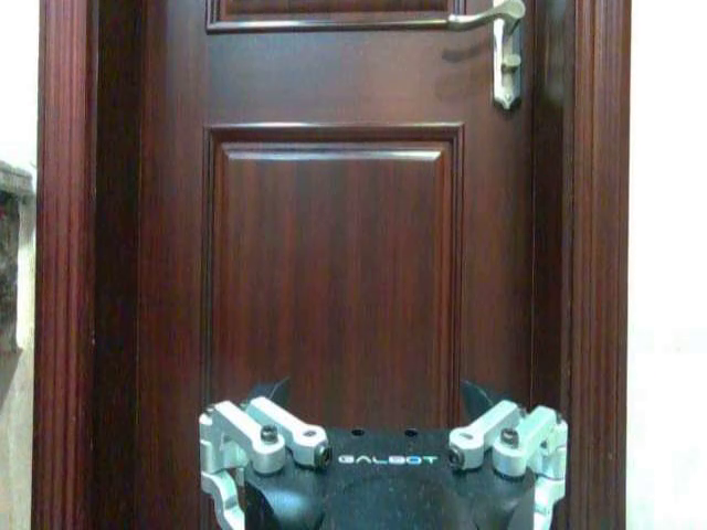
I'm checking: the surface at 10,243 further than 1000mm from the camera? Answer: nope
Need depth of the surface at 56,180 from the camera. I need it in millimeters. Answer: 524mm
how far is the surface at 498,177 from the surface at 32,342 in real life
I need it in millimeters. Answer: 763mm
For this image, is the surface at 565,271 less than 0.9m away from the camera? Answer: yep
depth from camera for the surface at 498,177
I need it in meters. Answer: 0.607m
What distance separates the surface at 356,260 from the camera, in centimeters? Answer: 61.8cm
